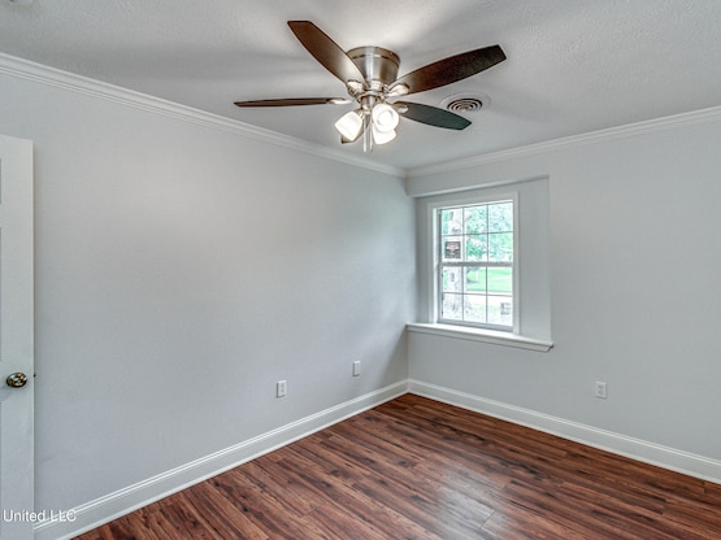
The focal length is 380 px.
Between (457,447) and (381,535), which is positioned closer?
(381,535)

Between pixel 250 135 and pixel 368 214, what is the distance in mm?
1333

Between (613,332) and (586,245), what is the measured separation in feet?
2.28

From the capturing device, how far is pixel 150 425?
7.94ft

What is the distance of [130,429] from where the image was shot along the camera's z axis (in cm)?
235

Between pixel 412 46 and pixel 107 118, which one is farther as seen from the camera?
pixel 107 118

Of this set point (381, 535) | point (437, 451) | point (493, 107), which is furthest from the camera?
point (437, 451)

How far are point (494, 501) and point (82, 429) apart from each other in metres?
2.38

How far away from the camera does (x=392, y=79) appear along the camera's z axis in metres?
1.90

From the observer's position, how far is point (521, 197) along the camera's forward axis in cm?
346

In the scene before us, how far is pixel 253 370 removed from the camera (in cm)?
291

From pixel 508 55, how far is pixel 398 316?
2.77m

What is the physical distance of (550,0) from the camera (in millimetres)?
1418

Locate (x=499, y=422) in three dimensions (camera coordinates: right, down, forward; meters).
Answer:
(1.25, 1.36, 3.38)

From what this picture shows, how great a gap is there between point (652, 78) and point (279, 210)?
8.22ft

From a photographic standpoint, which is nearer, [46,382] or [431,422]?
[46,382]

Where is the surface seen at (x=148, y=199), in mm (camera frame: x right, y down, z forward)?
(-1274, -429, 2410)

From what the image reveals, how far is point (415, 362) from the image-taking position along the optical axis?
13.7 feet

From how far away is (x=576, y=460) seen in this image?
2.71 meters

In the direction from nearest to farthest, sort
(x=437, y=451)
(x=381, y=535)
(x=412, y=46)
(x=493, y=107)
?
(x=412, y=46) < (x=381, y=535) < (x=493, y=107) < (x=437, y=451)

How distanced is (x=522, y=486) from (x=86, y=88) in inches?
137

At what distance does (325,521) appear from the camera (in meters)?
2.17

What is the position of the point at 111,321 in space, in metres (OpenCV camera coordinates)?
(-1.41, 0.29, 2.27)
